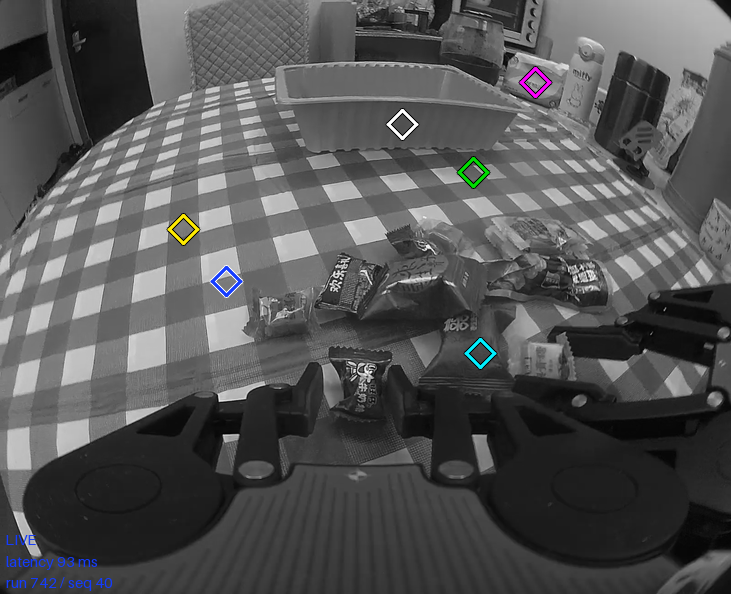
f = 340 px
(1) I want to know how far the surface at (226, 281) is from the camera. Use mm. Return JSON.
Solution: {"estimate_mm": 213}
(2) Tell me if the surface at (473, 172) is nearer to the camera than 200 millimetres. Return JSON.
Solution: {"estimate": false}
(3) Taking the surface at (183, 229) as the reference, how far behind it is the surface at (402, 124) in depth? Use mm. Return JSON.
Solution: {"estimate_mm": 60}
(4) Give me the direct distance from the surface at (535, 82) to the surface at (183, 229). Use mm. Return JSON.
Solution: {"estimate_mm": 720}
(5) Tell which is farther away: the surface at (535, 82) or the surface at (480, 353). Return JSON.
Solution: {"estimate": "surface at (535, 82)"}
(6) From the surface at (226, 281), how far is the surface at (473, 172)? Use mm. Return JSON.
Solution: {"estimate_mm": 261}
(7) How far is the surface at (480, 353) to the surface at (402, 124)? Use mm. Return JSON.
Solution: {"estimate_mm": 247}
